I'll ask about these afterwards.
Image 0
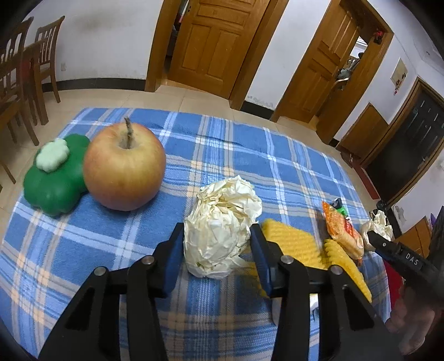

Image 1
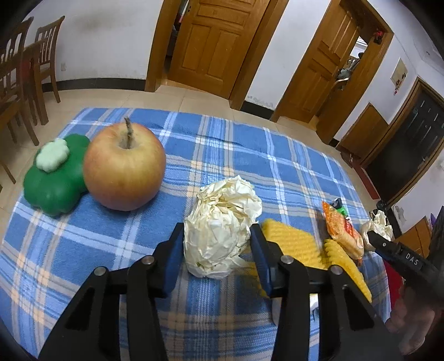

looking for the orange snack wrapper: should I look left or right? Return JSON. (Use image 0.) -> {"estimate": "right"}
